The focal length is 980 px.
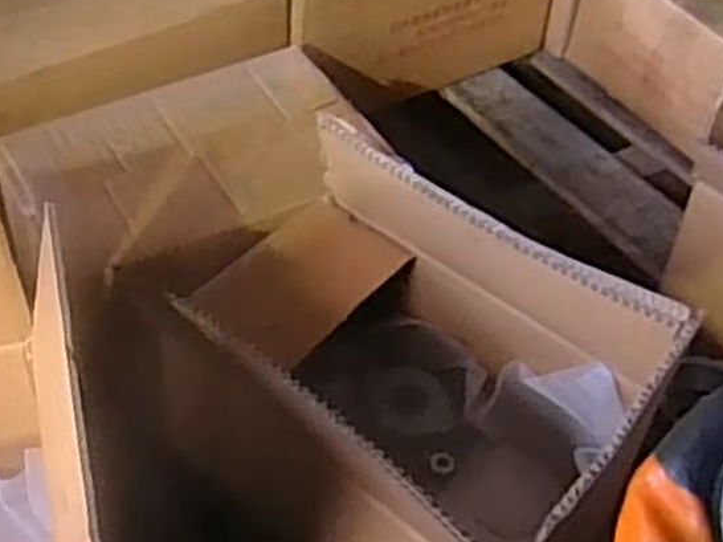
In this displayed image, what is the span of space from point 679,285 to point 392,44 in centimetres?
42.7

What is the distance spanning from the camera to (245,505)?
766 mm

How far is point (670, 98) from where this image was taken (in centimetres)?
118.1

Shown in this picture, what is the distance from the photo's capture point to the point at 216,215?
2.759ft

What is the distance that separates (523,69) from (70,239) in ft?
2.591

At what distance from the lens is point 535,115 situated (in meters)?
1.261

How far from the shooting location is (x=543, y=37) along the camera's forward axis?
1.336 metres

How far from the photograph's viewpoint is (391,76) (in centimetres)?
117.4

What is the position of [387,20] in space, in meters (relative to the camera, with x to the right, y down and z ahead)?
(0.028, -0.287, 1.119)

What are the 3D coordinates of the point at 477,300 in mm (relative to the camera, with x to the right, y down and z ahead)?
(95, 24, 820)

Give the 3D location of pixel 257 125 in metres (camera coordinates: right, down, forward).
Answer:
(-0.100, -0.139, 0.924)

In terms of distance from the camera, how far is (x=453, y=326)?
0.839m

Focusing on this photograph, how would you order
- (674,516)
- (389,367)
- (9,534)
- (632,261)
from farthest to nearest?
(632,261)
(389,367)
(9,534)
(674,516)

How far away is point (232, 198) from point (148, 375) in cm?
17.6

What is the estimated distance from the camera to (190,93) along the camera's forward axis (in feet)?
3.163

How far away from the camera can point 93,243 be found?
0.802 meters

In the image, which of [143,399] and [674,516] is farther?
[143,399]

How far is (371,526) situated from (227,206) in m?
0.312

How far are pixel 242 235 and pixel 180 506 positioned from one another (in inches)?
9.04

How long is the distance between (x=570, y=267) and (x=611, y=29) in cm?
65.8

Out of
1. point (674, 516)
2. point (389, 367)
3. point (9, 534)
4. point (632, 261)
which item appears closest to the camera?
point (674, 516)

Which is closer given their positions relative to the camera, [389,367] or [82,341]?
[82,341]

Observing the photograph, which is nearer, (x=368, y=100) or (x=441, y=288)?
(x=441, y=288)
